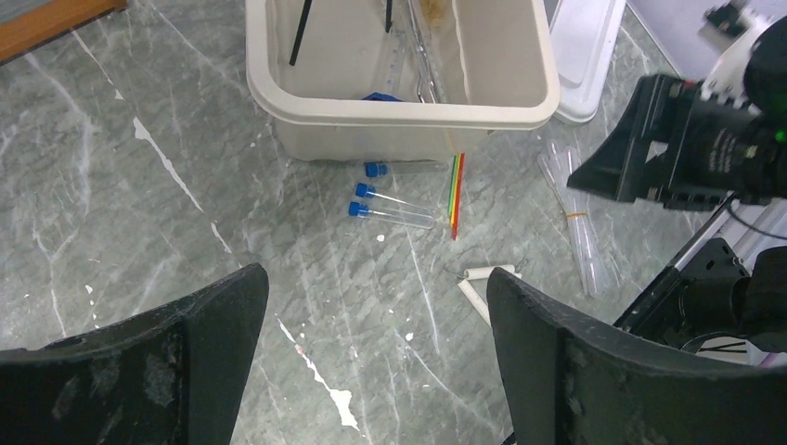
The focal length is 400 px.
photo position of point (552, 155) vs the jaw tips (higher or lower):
higher
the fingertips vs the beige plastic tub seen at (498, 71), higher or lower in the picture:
lower
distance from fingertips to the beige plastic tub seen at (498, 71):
0.266m
